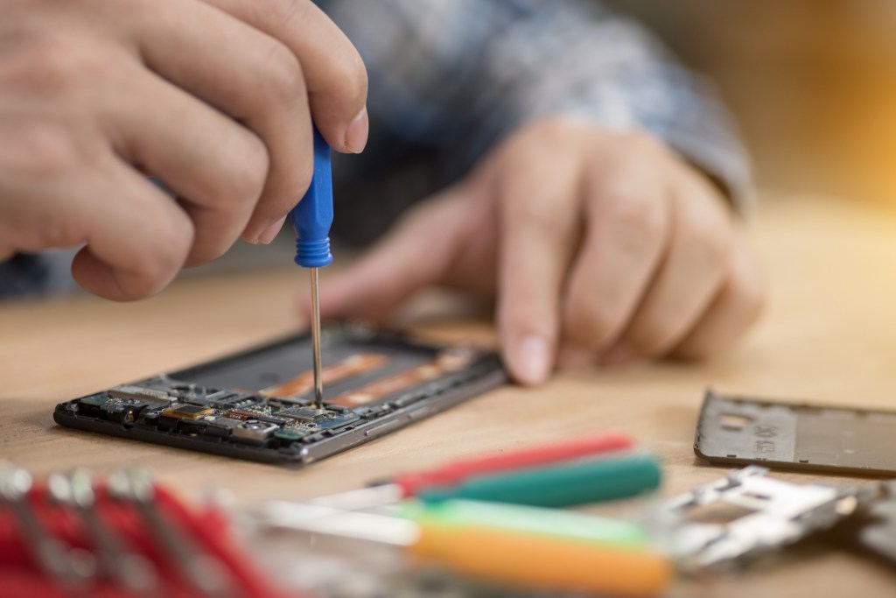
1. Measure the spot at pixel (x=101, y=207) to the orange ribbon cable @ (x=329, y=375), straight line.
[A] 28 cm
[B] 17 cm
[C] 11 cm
[C]
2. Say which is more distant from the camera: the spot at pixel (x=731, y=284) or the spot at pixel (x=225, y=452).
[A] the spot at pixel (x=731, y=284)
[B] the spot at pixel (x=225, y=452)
[A]
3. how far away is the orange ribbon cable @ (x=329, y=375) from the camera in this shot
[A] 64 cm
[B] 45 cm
[B]
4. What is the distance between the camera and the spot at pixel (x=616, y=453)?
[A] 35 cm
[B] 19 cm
[A]
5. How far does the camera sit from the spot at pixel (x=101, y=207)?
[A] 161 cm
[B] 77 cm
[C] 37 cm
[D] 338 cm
[C]
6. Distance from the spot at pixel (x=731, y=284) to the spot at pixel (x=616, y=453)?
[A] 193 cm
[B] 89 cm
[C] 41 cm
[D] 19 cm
[D]
